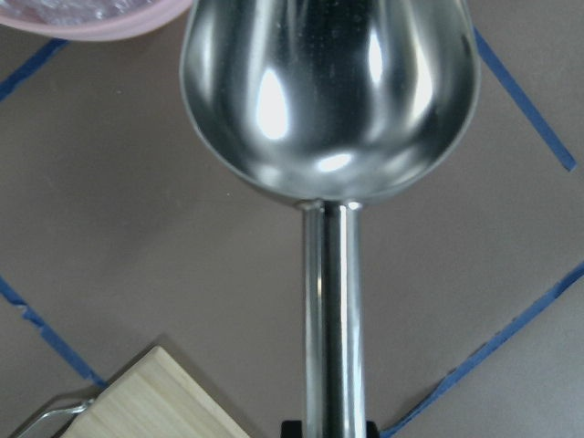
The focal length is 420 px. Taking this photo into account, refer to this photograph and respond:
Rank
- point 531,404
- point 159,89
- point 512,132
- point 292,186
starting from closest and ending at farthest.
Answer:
point 292,186
point 159,89
point 512,132
point 531,404

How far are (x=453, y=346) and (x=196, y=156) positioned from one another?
0.838 ft

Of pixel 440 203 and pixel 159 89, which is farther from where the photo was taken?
pixel 440 203

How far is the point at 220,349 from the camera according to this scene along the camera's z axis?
0.334m

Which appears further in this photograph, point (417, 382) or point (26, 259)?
point (417, 382)

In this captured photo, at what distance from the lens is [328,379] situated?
10.9 centimetres

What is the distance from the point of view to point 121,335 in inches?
12.91

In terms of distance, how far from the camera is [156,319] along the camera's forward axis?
12.93 inches

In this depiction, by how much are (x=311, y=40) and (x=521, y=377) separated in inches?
13.40

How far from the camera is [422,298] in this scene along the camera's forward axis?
0.340 meters

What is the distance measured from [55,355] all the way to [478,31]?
0.411 m

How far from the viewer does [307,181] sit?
13.8 cm

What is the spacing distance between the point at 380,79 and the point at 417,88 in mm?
13

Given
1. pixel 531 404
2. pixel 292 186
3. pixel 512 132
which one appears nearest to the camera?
pixel 292 186

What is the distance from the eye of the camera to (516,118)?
0.332 metres

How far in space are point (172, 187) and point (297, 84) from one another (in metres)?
0.204

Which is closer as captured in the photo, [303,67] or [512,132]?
[303,67]

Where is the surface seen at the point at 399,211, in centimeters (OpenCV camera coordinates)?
(8.3, -0.5, 33.2)

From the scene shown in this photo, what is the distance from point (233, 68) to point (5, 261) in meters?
0.277

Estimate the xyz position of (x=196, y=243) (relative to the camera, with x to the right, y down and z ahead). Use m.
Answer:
(-0.074, 0.020, 0.325)

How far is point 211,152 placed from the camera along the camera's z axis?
0.319 metres

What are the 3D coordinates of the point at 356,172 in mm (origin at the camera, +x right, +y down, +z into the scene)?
(21, -15, 138)

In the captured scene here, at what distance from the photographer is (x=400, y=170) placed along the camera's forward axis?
14.0cm
